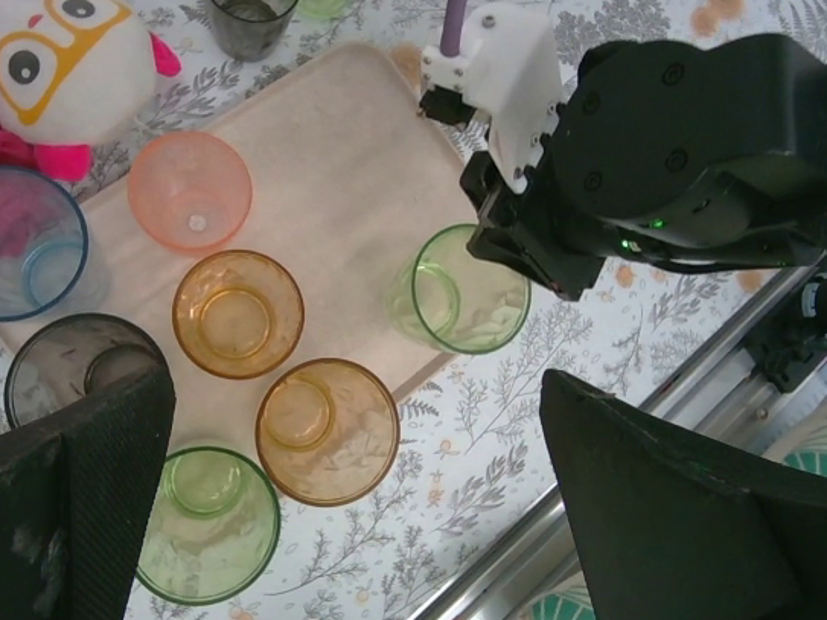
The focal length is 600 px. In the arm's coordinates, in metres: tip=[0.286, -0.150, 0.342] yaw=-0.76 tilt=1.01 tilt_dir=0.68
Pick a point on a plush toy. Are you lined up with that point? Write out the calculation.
Plush toy: at (66, 60)
Spot straight below the gripper: (286, 381)
Offset right in the picture ≈ -0.143 m
Offset up in the picture ≈ 0.205 m
Picture right, in the arm's axes = (cos(yaw), sin(yaw)) = (cos(-0.76), sin(-0.76)) = (0.725, -0.689)
Picture up, in the arm's axes = (-sin(yaw), cos(yaw)) = (0.689, 0.725)
Move = offset right × picture right + offset up × picture up = -0.143 × (0.725, -0.689) + 0.205 × (0.689, 0.725) = (0.038, 0.247) m
Goal = tip + move = (0.286, -0.150) + (0.038, 0.247) = (0.324, 0.097) m
Length of the move = √(0.038² + 0.247²) = 0.250 m
Lined up (within 0.02 m)? 0.250 ≥ 0.02, so no
